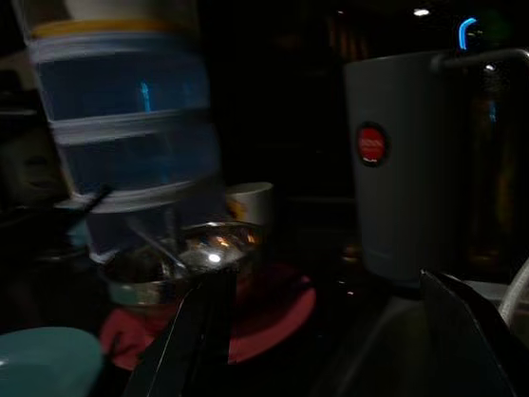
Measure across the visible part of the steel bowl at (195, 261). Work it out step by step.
Physical size: about 14.3 cm
Edges: (107, 284), (261, 245)
Size in pixels = sqrt((261 - 107)^2 + (284 - 245)^2) = 159 px
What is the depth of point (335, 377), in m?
0.330
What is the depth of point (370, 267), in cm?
45.7
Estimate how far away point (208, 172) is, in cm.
58.4
